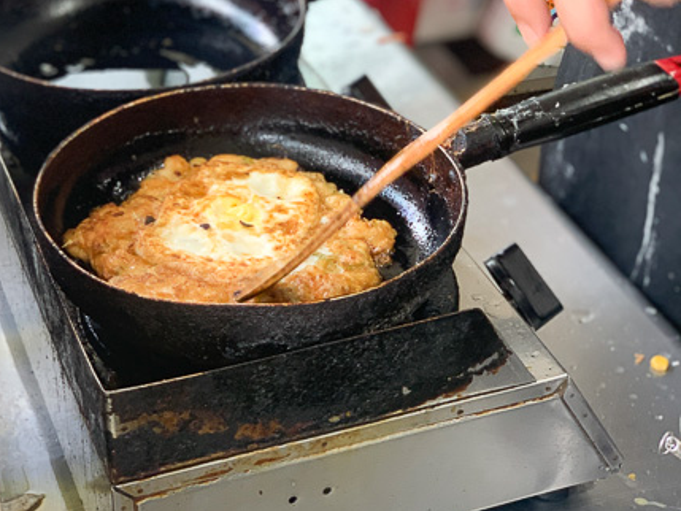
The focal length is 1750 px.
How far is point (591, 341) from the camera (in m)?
1.028
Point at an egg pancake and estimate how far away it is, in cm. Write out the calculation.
Location: (229, 234)
Opposite edges: (70, 230), (394, 237)
Apparent size = sqrt((394 - 70)^2 + (237 - 230)^2) = 324 px
Real size: about 18.0 cm
Distance from the camera = focal length * real size / apparent size = 1750 * 18.0 / 324 = 97.2 cm
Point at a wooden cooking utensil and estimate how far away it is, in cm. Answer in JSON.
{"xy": [426, 148], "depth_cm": 88.2}
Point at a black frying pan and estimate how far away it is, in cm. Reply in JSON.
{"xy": [153, 21], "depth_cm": 121.0}
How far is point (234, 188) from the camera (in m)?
1.000
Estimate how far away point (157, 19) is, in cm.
121.1
